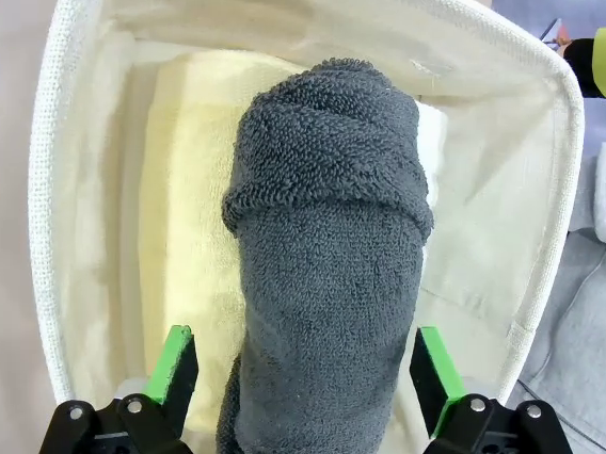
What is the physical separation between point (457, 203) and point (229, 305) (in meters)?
0.158

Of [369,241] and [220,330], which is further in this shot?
[220,330]

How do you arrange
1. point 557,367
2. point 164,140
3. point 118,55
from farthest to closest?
point 557,367 → point 118,55 → point 164,140

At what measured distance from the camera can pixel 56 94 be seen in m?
0.086

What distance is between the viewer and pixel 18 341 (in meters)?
0.217

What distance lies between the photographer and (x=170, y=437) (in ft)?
0.261

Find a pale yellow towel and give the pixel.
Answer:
[188,191]

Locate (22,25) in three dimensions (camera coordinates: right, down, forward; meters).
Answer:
(-0.177, -0.130, 0.173)

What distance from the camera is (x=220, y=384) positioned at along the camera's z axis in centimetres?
19.2

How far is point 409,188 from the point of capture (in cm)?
11.7

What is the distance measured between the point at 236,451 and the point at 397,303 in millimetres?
96

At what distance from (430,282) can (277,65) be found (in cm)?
17.5

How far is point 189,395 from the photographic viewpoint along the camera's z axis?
0.378 feet

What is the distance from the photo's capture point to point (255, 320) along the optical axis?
0.127 m

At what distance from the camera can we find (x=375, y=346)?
0.121 meters

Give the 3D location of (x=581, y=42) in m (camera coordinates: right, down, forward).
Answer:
(1.155, -0.791, 1.179)

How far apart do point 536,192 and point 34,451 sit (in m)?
0.421

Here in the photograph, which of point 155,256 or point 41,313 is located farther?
point 155,256

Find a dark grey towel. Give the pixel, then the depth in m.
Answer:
[325, 298], 0.116 m
